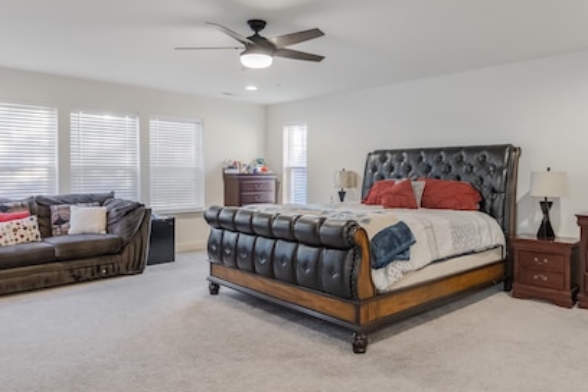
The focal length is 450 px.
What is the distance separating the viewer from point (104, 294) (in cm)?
489

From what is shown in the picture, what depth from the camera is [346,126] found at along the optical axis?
6913 millimetres

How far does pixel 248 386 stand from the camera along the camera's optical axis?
2717 mm

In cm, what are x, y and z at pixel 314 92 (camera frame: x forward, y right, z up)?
(696, 34, 164)

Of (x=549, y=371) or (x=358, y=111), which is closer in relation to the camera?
(x=549, y=371)

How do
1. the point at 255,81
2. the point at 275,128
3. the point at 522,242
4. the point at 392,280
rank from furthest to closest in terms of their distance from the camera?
the point at 275,128
the point at 255,81
the point at 522,242
the point at 392,280

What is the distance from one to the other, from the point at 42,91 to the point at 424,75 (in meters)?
5.01

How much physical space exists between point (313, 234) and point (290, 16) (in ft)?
5.82

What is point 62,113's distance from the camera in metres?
6.20

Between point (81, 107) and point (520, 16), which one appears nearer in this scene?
point (520, 16)

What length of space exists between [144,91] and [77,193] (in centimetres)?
179

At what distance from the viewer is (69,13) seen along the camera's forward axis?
12.1 ft

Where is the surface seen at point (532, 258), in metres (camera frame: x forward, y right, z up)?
(4.31, 2.38, -0.62)

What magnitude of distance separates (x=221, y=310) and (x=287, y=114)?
4.53m

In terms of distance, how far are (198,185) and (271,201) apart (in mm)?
1279

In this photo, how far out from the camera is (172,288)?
506cm

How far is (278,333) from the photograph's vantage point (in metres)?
3.59

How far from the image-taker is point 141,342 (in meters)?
3.48

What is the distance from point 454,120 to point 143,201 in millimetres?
4725

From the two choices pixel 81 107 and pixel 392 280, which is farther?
pixel 81 107

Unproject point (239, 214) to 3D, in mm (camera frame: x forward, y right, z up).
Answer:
(4337, -509, -165)

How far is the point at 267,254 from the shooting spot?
13.1ft

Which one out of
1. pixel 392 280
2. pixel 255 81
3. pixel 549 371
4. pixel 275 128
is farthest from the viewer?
pixel 275 128
